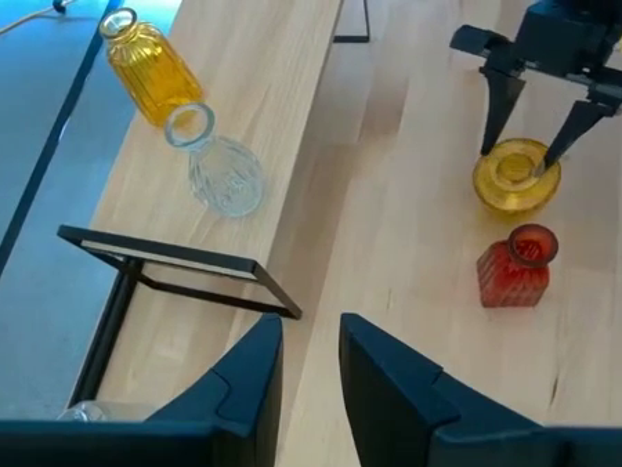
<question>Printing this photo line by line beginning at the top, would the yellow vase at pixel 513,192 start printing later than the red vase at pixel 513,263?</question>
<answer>no</answer>
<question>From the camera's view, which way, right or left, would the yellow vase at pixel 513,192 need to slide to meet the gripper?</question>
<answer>left</answer>
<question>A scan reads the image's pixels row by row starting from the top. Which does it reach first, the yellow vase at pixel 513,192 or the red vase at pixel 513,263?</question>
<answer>the yellow vase</answer>
